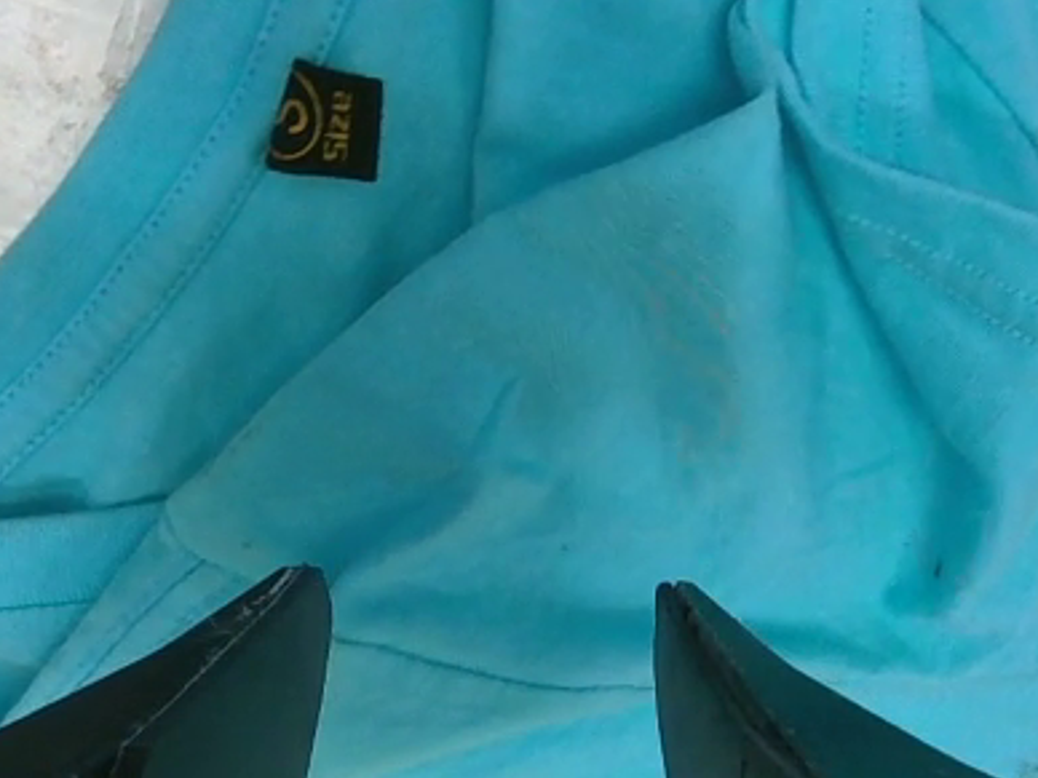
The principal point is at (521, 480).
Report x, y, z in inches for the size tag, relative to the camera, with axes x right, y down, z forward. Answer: [-1.1, -2.1, 6.1]
